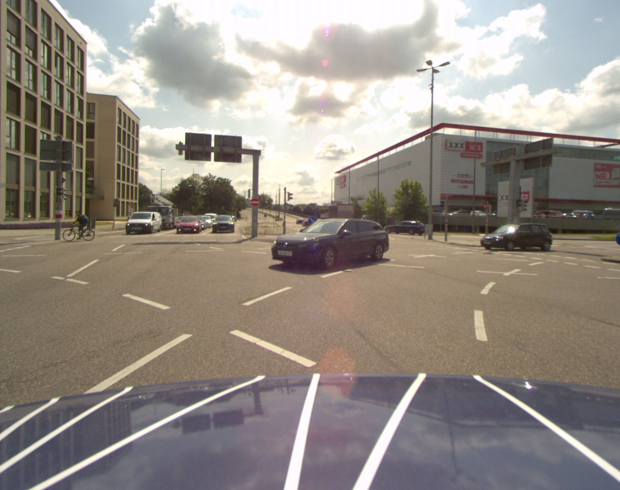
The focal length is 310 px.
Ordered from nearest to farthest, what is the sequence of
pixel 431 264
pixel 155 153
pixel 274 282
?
pixel 274 282 → pixel 431 264 → pixel 155 153

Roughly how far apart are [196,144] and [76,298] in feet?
53.0

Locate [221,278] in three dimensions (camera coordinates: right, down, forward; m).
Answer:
(-2.27, 0.84, 8.27)

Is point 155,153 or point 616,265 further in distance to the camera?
point 155,153

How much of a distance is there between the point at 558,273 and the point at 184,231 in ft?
78.3

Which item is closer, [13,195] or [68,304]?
[68,304]

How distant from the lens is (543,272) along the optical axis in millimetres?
9703

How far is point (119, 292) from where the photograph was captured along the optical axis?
6805 millimetres

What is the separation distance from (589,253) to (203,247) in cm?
1987

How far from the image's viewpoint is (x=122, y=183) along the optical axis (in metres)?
61.2

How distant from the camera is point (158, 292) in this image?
22.6 ft

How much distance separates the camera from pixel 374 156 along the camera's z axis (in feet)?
151

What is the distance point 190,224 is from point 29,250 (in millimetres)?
11858

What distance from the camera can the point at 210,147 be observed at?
20.4 meters

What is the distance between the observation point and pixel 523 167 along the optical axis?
66.0 ft

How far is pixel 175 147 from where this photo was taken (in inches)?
758

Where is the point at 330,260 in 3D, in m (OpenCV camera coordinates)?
(0.60, 0.41, 8.94)

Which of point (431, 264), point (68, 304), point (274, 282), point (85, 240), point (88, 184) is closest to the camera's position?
point (68, 304)

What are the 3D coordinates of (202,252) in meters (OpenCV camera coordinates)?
(-4.58, 0.29, 13.67)

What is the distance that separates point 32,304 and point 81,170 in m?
49.6

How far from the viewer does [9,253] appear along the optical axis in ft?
43.5

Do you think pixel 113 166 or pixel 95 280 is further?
pixel 113 166

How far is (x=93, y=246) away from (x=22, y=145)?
27.4 m
